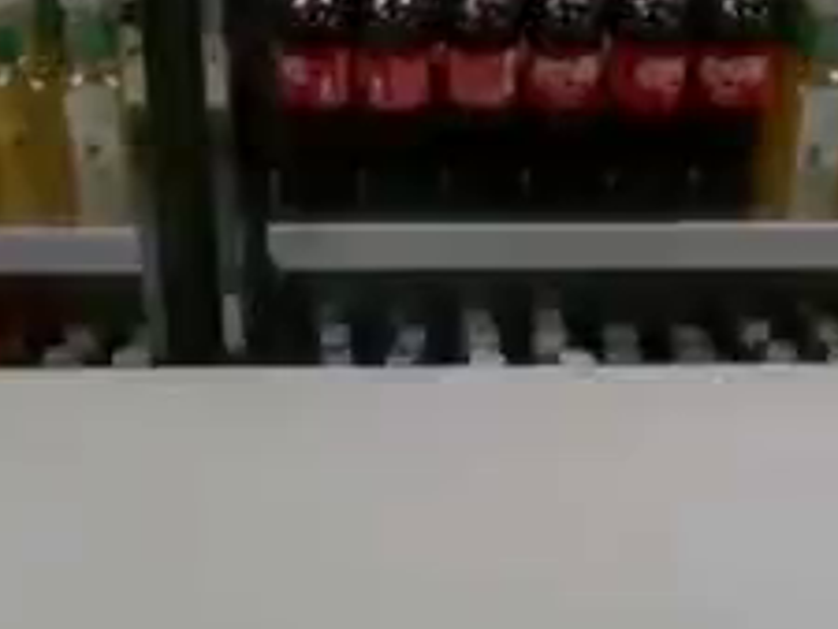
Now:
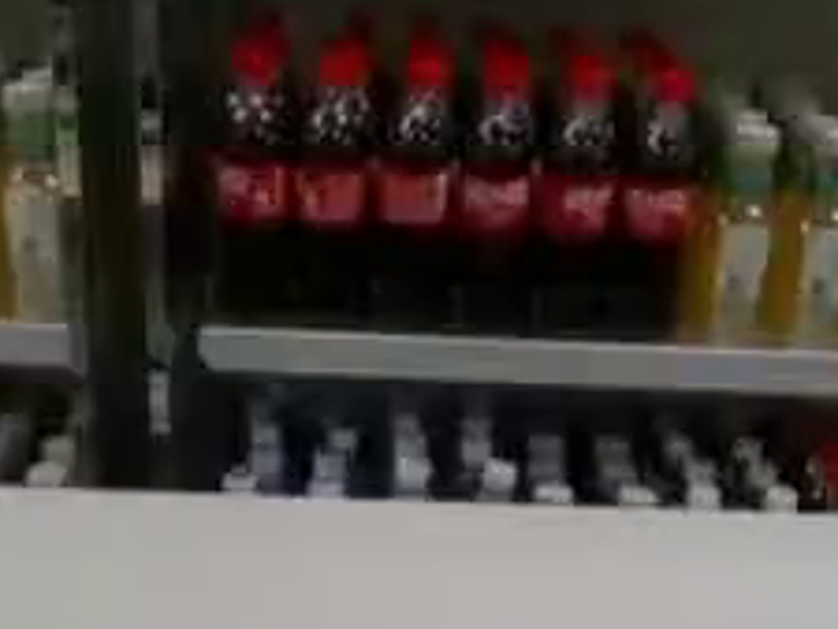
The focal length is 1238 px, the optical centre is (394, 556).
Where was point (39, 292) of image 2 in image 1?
[104, 197]
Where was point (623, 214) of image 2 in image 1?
[698, 83]
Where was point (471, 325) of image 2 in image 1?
[543, 210]
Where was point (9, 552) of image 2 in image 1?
[112, 430]
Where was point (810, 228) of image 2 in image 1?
out of view
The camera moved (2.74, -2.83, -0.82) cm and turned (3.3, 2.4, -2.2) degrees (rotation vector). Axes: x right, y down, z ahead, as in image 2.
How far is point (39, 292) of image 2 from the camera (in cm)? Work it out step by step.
Same point in image 1: (104, 197)
Lens distortion: small
With the camera's turn undone = (104, 197) rotated by (-3.3, -2.4, 2.2) degrees = (66, 258)
Parallax in y = 258 - 292 = -34 px
Pixels from centre = 258 - 556 = -298 px
Depth = (focal length * move down - pixels from centre * move ahead) / parallax = (1238 * (-2.83) - (-298) * (-0.82)) / (-34) = (-3503.54 - 244.36) / (-34) = -3747.9 / (-34) = 110.2 cm
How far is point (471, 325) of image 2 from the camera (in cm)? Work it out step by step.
Same point in image 1: (543, 210)
Lens distortion: small
With the camera's turn undone = (543, 210) rotated by (-3.3, -2.4, 2.2) degrees = (500, 292)
Parallax in y = 292 - 325 = -33 px
Pixels from centre = 292 - 556 = -264 px
Depth = (focal length * move down - pixels from centre * move ahead) / parallax = (1238 * (-2.83) - (-264) * (-0.82)) / (-33) = (-3503.54 - 216.48) / (-33) = -3720.02 / (-33) = 112.7 cm
